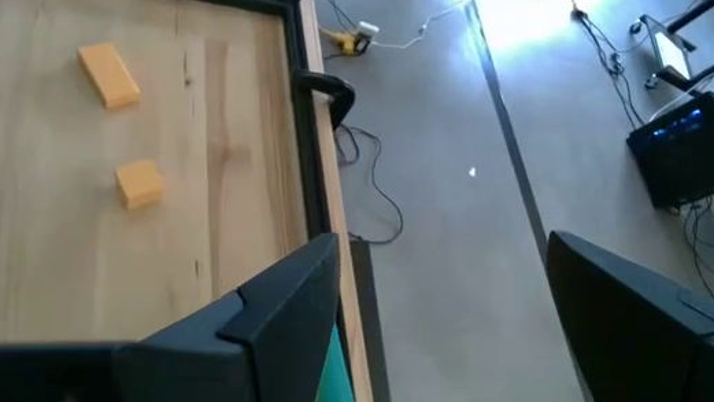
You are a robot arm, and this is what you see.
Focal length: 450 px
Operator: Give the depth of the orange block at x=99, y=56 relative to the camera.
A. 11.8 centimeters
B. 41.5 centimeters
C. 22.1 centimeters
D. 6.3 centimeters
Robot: B. 41.5 centimeters
